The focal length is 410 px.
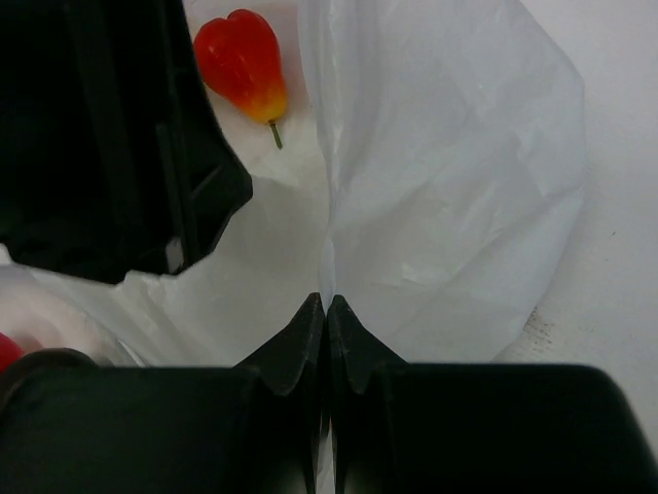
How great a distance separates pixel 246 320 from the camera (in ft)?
0.88

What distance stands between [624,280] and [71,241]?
245mm

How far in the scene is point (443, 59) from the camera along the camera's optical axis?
10.59 inches

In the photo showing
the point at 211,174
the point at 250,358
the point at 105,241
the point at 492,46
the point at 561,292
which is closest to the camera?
the point at 250,358

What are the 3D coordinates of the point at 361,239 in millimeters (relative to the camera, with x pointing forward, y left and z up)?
(245, -22, 4)

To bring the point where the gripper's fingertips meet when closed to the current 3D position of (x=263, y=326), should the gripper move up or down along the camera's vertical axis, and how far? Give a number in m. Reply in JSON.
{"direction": "down", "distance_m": 0.032}

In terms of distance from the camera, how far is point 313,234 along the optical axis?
268 millimetres

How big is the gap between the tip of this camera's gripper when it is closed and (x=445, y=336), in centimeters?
10.0

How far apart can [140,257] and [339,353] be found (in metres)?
0.07

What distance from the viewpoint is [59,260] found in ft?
0.42

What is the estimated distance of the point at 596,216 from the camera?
21.8cm

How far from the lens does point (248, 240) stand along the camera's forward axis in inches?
11.19

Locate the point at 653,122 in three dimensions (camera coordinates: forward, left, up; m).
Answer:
(0.222, -0.182, 0.068)

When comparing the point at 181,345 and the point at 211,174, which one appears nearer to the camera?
the point at 211,174

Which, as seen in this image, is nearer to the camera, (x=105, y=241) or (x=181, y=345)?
(x=105, y=241)

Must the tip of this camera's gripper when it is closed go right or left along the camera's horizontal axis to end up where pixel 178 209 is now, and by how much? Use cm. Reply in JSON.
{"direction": "left", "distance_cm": 4.3}

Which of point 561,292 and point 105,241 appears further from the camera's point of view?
point 561,292

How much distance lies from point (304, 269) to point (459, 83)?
15.6 centimetres

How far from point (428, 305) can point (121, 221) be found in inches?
6.61

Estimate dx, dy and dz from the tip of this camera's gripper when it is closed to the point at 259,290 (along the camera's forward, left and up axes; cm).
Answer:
(12.1, 4.4, -0.9)

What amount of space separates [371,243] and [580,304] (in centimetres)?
11.5

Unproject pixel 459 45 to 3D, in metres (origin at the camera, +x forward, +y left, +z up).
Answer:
(0.268, -0.089, 0.133)

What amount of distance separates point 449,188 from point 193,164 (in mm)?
158

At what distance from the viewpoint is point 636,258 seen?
8.11 inches

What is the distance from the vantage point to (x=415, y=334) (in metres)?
0.22

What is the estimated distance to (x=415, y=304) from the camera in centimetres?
22.9

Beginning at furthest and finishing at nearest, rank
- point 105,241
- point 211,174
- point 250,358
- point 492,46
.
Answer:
point 492,46, point 211,174, point 105,241, point 250,358
